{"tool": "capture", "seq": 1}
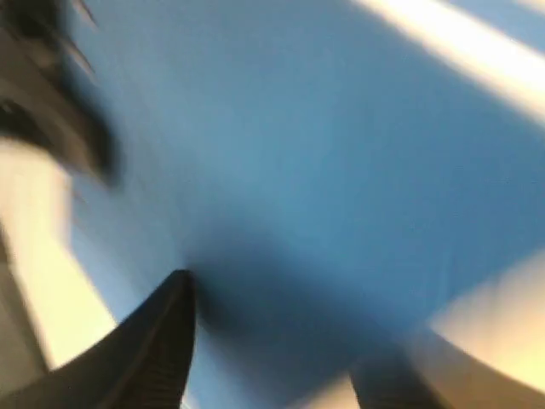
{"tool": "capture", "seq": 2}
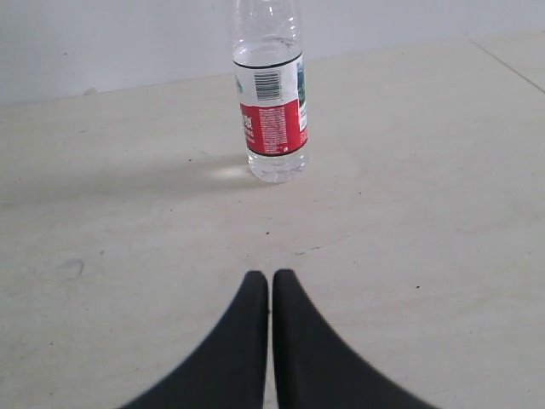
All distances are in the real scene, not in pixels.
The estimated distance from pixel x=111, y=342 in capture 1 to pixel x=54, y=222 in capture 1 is 0.325 meters.
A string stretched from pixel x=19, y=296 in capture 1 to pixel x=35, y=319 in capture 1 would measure 0.048 meters.
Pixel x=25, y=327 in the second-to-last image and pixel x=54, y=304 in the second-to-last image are 0.080 meters apart.
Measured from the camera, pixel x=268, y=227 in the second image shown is 0.383 meters away.
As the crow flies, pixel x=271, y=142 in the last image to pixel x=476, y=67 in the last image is 0.368 meters.
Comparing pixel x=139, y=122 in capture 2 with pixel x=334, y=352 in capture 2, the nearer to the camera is pixel x=334, y=352 in capture 2.
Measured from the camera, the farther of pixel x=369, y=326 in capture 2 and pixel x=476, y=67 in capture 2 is pixel x=476, y=67 in capture 2.
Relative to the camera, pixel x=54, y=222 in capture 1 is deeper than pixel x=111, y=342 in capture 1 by 0.284 meters.
